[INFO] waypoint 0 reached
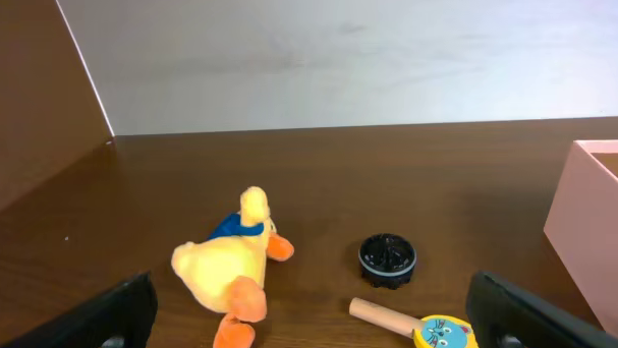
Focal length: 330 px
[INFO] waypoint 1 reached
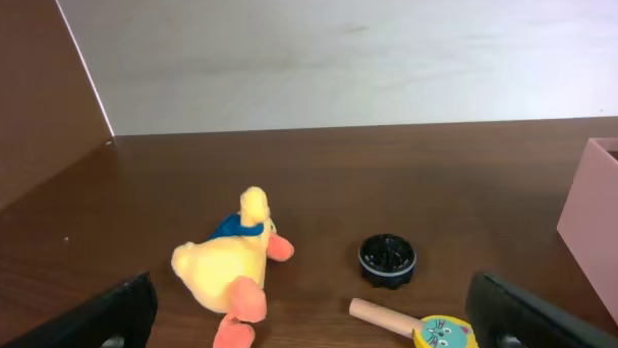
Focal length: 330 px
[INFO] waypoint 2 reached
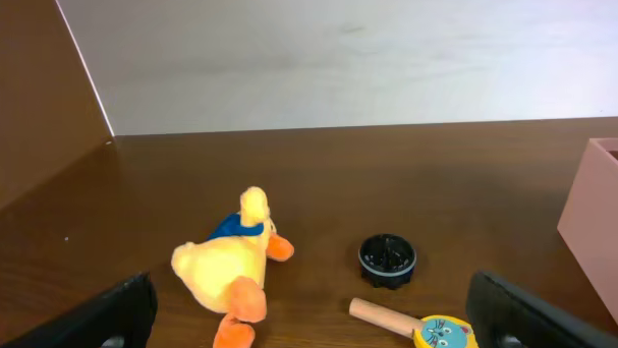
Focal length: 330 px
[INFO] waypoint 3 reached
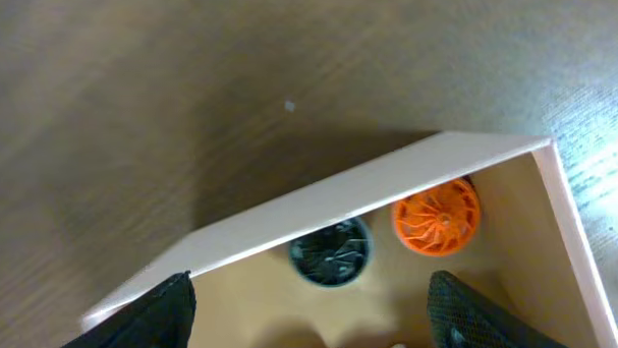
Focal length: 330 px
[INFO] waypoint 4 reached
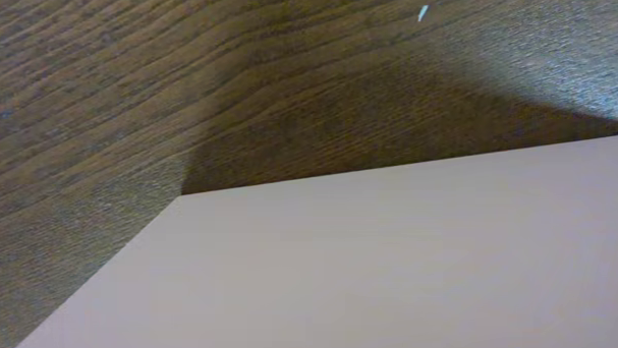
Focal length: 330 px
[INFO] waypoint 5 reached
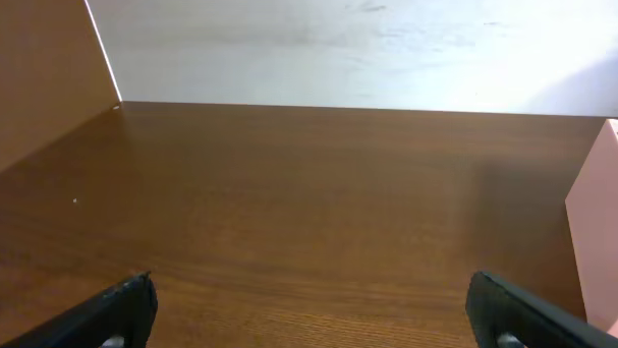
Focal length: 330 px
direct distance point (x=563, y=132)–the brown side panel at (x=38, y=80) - 842 millimetres
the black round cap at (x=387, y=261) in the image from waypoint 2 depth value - 301 millimetres
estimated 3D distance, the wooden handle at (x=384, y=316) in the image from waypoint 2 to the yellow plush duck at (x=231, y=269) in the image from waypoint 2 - 128 millimetres
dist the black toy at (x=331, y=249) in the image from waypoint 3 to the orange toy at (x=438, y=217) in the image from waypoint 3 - 66 millimetres
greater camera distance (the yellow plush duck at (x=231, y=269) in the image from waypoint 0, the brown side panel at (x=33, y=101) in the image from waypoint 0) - the brown side panel
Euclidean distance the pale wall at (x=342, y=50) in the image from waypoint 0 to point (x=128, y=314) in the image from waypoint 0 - 542 millimetres
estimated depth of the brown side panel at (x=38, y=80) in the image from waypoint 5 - 539 millimetres
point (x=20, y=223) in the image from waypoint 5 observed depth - 392 millimetres
